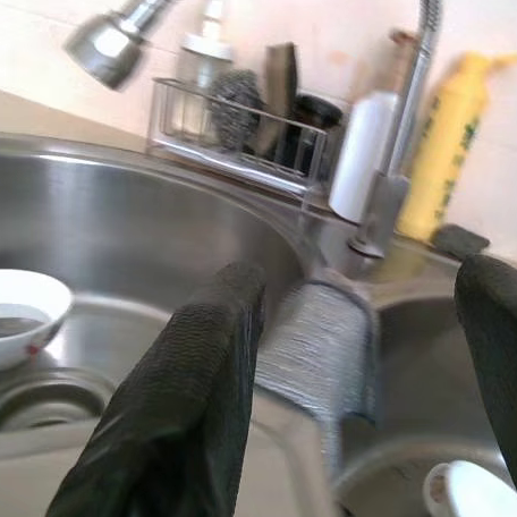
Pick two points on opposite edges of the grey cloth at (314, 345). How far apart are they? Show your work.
True size ≈ 9.6 cm
Edges: (280, 304), (373, 417)
Size in pixels = sqrt((373 - 280)^2 + (417 - 304)^2) = 146 px
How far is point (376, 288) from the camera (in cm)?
36.5
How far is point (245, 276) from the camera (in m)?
0.090
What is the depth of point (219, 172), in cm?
49.2
